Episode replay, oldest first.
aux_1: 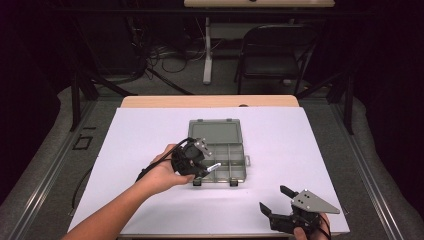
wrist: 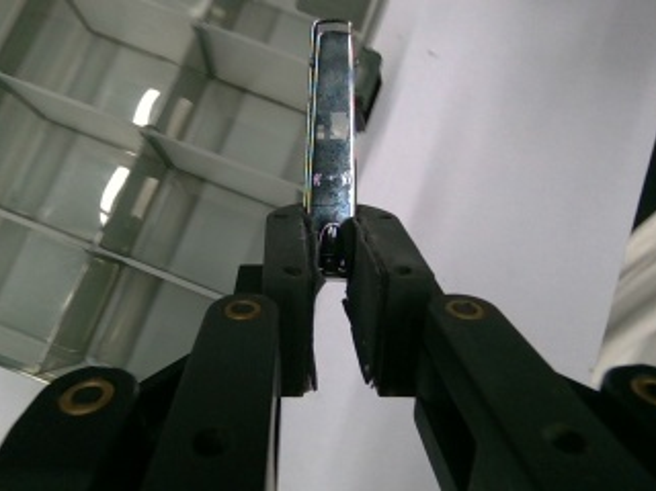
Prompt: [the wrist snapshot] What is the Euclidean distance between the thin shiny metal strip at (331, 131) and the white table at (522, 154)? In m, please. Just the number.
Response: 0.149

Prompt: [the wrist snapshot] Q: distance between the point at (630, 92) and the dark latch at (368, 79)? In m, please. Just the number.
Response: 0.147

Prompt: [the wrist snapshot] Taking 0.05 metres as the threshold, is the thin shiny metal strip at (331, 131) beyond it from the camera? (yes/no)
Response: yes

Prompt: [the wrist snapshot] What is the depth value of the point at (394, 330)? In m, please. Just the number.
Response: 0.071

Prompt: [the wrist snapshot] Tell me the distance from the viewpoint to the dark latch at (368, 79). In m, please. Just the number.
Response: 0.188

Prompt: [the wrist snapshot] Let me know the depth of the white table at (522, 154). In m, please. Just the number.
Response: 0.225

